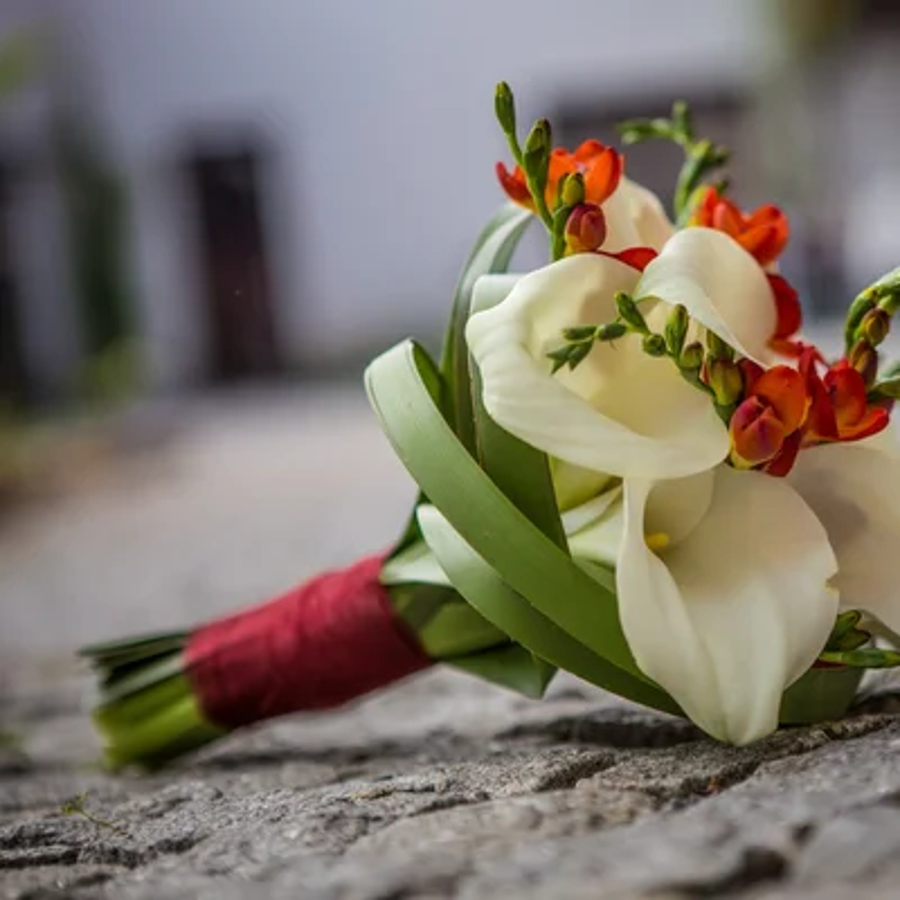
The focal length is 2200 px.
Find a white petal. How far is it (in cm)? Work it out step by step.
Position in the image: (727, 601)
Endpoints: (721, 739), (736, 471)
Apparent size = sqrt((736 - 721)**2 + (739 - 471)**2) = 268 px
Real size ~ 7.9 cm
Distance = focal length * real size / apparent size = 2200 * 7.9 / 268 = 64.9 cm
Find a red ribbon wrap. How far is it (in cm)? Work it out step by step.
Position in the image: (302, 651)
Endpoints: (192, 685), (399, 619)
Apparent size = sqrt((399 - 192)**2 + (685 - 619)**2) = 217 px
Real size ~ 7.8 cm
Distance = focal length * real size / apparent size = 2200 * 7.8 / 217 = 79.1 cm
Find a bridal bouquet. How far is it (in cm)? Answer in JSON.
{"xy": [610, 484], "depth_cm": 70.7}
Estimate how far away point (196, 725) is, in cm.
81.6
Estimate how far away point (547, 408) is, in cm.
63.3
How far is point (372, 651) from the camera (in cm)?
77.1
